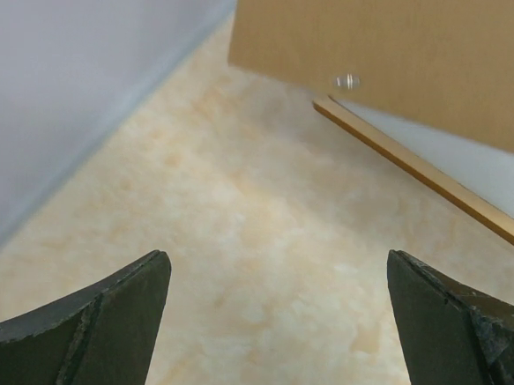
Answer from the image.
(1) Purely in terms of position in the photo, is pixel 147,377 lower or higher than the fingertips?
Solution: Pixel 147,377 is lower in the photo.
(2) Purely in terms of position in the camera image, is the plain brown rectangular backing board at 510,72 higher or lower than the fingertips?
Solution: The plain brown rectangular backing board at 510,72 is higher in the camera image.
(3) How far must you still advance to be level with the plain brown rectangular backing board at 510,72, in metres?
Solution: Around 0.149 m to go.
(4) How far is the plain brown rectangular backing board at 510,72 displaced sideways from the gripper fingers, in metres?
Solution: For the plain brown rectangular backing board at 510,72: 0.154 m right.
